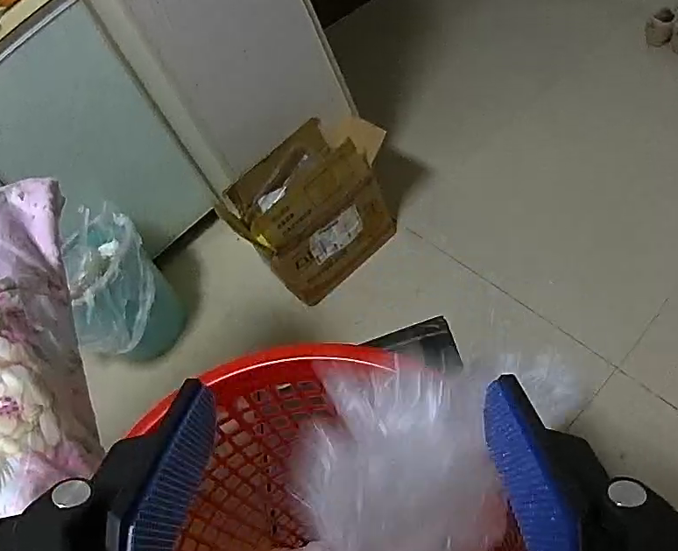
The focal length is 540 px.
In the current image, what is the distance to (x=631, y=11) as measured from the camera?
1407 millimetres

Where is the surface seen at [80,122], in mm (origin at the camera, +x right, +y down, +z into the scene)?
(-576, -335, 1065)

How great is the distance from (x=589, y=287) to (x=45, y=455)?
0.928 meters

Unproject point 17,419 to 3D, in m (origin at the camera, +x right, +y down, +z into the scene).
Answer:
(-0.194, 0.088, 0.275)

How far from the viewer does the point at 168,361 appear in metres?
1.196

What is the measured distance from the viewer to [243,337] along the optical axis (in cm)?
116.4

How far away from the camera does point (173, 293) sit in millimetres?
1221

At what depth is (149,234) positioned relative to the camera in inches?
51.99

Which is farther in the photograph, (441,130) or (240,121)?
(441,130)

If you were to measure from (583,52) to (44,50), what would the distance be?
4.602 ft

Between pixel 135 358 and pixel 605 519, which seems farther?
pixel 135 358

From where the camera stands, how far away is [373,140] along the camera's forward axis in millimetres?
1047

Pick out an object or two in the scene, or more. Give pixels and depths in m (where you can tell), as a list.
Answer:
- cardboard box [321, 216]: 1.044 m
- clear plastic bag [408, 497]

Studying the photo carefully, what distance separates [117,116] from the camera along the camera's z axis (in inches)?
43.93

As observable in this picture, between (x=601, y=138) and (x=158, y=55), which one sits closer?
(x=158, y=55)

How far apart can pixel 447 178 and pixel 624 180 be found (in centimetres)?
41.6

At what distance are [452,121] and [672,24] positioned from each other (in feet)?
2.396

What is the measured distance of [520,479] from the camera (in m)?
0.095
